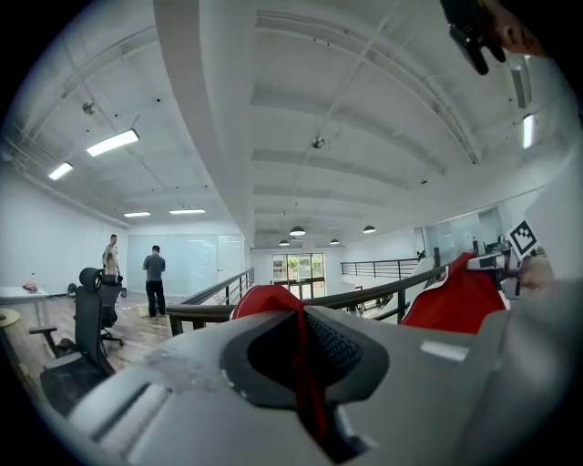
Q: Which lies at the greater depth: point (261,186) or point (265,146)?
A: point (261,186)
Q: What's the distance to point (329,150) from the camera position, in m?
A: 2.87
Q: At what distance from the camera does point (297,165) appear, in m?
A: 3.30
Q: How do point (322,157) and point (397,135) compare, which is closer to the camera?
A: point (397,135)
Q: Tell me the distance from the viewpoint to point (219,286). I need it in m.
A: 1.37
